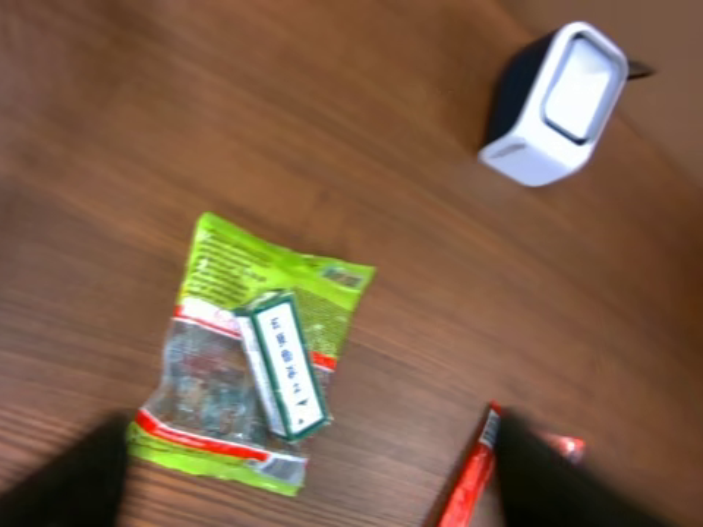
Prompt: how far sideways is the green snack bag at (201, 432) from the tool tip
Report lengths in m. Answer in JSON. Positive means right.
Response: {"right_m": -0.069}

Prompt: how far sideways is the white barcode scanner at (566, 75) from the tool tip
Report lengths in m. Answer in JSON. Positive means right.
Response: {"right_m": 0.217}

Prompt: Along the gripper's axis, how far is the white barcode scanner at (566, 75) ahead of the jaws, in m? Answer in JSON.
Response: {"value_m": 0.367}

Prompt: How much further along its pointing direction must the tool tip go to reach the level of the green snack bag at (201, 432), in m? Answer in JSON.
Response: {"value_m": 0.147}

